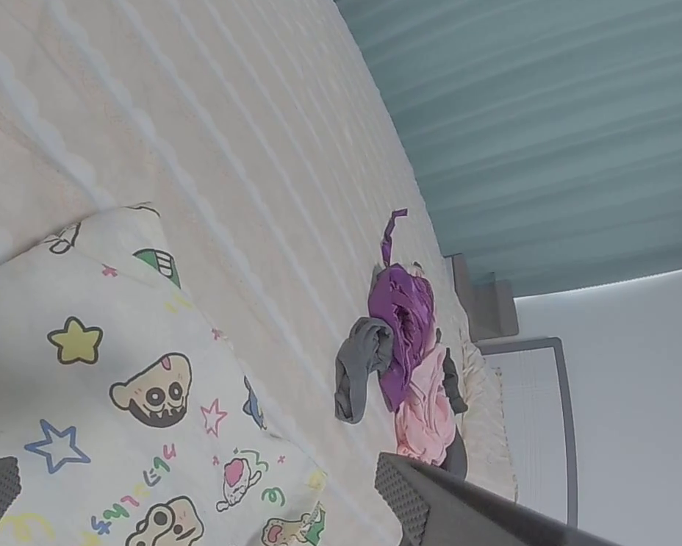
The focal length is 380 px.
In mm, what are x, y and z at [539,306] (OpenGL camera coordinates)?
(1089, -174, -2105)

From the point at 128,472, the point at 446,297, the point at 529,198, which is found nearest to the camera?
the point at 128,472

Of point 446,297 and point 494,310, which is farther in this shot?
point 494,310

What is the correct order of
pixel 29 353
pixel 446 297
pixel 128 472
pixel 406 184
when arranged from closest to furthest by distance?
pixel 29 353, pixel 128 472, pixel 406 184, pixel 446 297

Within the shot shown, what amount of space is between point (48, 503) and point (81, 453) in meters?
0.027

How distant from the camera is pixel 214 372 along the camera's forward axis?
21.0 cm

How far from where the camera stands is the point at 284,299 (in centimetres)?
38.9

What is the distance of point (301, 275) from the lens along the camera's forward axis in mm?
434

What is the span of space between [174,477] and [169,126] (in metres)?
0.259

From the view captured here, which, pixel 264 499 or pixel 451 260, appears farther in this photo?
pixel 451 260

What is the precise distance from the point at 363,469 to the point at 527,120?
1.481 m

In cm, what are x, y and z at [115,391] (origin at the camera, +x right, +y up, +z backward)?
(-9.9, -5.5, -14.7)

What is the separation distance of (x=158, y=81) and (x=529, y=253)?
207.4 centimetres

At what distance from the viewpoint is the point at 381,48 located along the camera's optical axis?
4.414 ft

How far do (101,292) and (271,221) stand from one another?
0.860 feet

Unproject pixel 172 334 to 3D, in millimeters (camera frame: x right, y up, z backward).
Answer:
(-83, -32, -177)

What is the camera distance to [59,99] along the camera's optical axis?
0.603 feet

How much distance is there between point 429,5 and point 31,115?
4.700 ft

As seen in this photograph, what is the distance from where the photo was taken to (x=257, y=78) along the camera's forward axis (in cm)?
44.2

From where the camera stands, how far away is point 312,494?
0.285 metres

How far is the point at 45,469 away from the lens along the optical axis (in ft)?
0.370

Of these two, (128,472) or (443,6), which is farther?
(443,6)

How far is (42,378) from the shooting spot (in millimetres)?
118
